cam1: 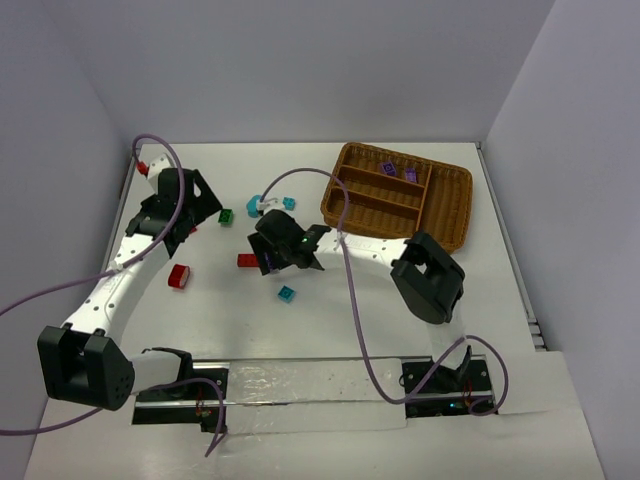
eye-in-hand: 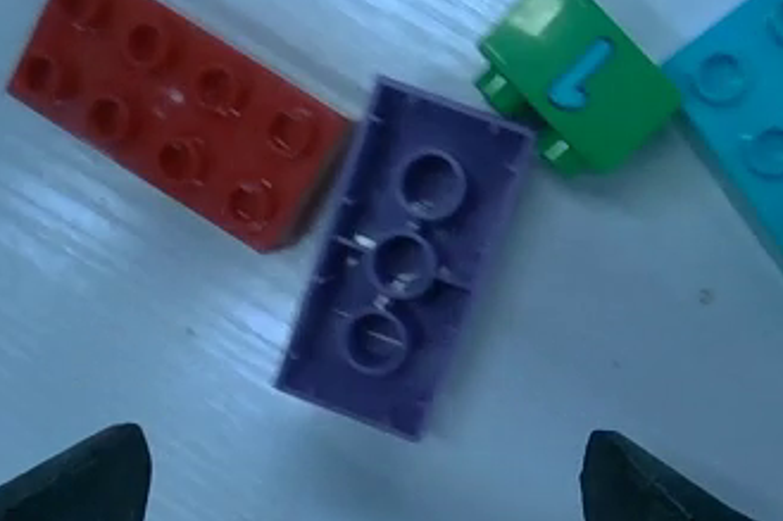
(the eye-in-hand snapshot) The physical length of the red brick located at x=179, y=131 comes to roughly 6.4 centimeters.
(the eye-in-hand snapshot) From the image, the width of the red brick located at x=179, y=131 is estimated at 3.1 centimeters.
